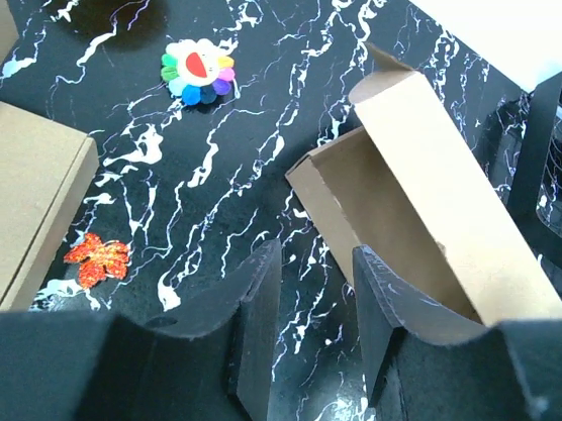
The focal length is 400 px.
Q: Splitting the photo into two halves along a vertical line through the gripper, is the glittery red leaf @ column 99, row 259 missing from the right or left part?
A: Right.
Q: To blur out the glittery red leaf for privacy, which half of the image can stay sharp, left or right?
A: Right.
